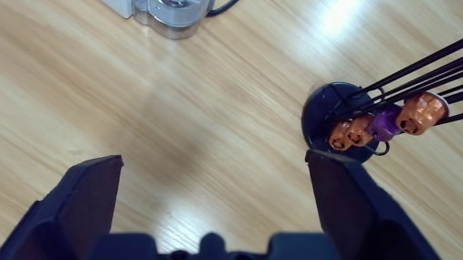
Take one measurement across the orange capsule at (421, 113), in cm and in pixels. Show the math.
True span ≈ 2.8 cm
Edge pixels: (409, 98), (431, 126)
Span in pixels = √((431 - 409)² + (126 - 98)²) = 36 px
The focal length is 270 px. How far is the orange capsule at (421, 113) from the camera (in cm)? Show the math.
Depth = focal length × true span / span in pixels = 270 × 2.8 / 36 = 21.0 cm
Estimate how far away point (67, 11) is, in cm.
29.3
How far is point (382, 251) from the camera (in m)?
0.078
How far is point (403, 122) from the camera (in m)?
0.227
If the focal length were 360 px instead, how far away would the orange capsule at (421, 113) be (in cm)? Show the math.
Depth = focal length × true span / span in pixels = 360 × 2.8 / 36 = 28.0 cm
